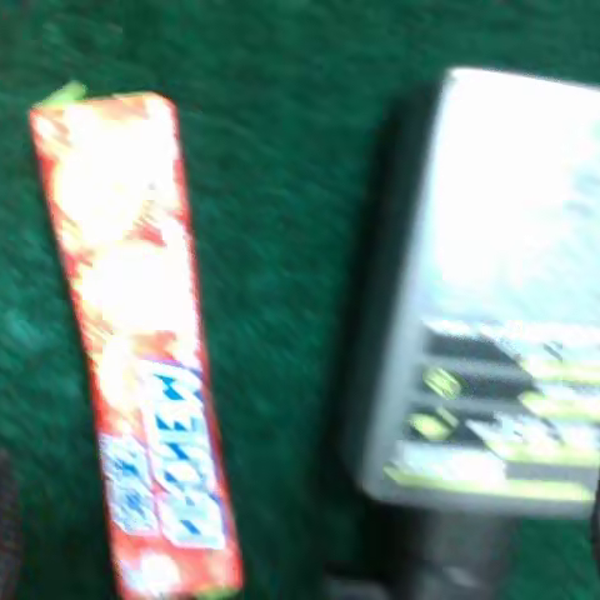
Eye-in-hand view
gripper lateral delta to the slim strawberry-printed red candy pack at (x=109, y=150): Left: 4 centimeters
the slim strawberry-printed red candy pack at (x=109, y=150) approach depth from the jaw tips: 7 centimeters
